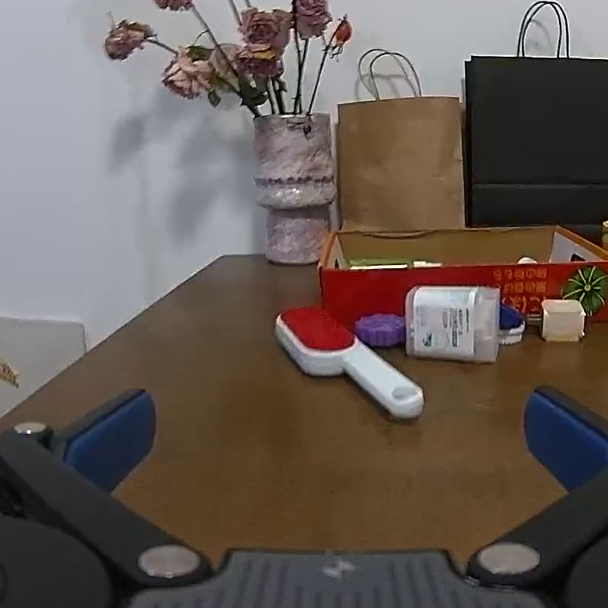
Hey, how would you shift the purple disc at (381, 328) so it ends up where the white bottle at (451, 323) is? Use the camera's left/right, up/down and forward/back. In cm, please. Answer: right 5.9 cm, up 1.1 cm, back 5.0 cm
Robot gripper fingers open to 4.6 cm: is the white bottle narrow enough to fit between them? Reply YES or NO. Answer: NO
